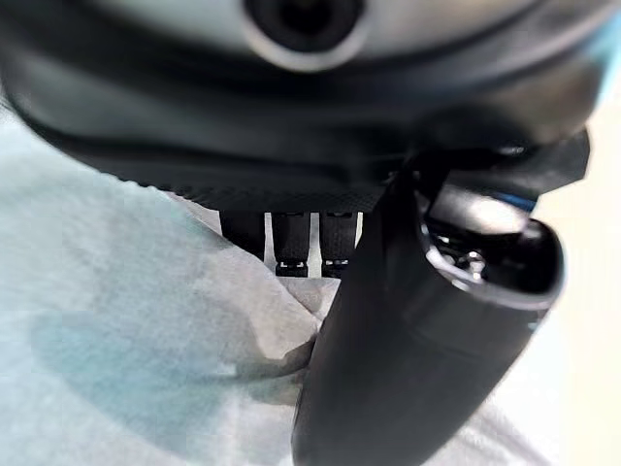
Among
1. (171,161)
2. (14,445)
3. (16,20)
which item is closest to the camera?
(16,20)

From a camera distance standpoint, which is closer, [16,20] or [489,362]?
[16,20]

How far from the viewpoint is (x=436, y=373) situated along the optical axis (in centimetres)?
6.7

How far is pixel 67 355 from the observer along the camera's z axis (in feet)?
0.350

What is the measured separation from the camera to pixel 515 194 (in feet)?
0.205

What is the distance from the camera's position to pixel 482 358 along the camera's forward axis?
6.3cm

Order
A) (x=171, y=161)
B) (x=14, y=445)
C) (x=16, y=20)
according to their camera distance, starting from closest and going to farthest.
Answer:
(x=16, y=20) → (x=171, y=161) → (x=14, y=445)

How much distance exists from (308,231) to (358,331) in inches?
2.13

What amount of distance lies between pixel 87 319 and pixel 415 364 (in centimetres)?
11.8

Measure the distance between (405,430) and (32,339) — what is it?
132 millimetres

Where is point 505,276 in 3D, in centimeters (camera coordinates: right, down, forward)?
(3.9, 0.7, 6.4)

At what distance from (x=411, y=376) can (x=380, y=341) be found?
0.010 metres

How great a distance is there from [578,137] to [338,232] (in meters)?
0.076

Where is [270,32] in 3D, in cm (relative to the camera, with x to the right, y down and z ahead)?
(-0.8, -2.9, 4.1)

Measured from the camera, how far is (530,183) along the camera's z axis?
0.062m

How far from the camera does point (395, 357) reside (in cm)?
7.0

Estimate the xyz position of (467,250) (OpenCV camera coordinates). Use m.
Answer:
(0.032, 0.001, 0.067)

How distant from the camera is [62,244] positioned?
0.117 m

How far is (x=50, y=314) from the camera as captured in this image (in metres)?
0.109

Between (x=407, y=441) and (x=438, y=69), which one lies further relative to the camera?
(x=407, y=441)

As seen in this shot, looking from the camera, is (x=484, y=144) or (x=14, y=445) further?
(x=14, y=445)

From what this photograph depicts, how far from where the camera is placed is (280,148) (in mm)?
58

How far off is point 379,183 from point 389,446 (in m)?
0.072
